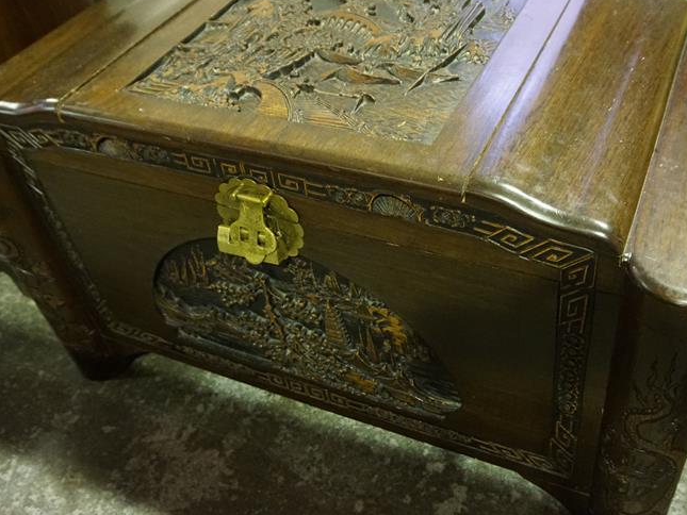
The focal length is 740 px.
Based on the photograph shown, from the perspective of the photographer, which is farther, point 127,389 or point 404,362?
point 127,389

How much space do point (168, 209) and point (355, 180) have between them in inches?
11.4

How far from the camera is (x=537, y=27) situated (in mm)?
923

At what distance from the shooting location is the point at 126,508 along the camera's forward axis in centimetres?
116

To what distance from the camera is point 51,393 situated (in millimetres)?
1353

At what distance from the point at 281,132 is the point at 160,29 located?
0.36m

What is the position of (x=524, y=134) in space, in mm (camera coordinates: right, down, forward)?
(188, -127, 761)

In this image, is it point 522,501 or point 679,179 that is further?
point 522,501

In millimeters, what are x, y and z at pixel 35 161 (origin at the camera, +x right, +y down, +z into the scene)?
(-406, -127, 982)

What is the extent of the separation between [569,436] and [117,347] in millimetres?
774

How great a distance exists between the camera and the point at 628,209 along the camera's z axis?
0.70 meters

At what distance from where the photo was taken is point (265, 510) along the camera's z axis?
114cm

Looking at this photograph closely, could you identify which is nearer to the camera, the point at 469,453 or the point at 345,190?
the point at 345,190

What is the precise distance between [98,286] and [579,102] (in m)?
0.76

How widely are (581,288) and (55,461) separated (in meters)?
0.94

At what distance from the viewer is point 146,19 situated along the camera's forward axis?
1.09m

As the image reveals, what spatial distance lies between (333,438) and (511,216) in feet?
2.10

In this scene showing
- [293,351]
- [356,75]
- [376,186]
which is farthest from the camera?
[293,351]

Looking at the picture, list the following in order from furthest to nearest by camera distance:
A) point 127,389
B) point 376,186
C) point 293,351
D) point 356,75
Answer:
point 127,389 → point 293,351 → point 356,75 → point 376,186

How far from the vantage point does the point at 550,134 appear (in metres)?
0.76

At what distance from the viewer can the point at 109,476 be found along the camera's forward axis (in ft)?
3.96

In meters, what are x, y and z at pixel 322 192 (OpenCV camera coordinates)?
(-0.02, -0.07, 0.80)

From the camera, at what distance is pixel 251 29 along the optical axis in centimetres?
102
